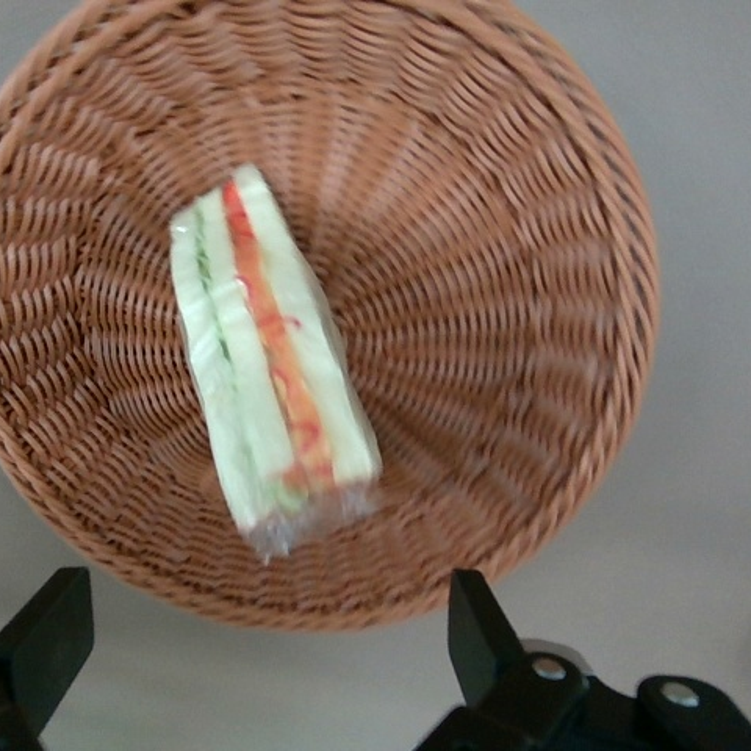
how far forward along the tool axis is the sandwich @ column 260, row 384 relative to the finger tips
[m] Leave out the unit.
0.046
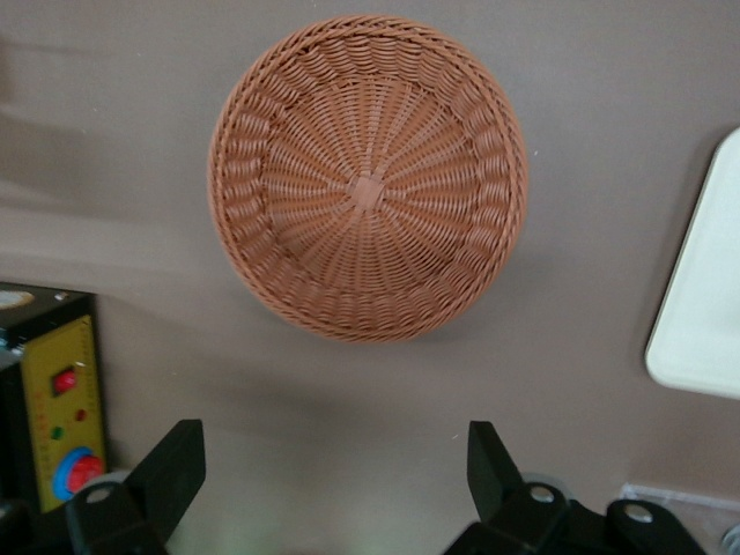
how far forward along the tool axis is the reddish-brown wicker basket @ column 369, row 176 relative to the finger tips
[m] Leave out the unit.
0.312
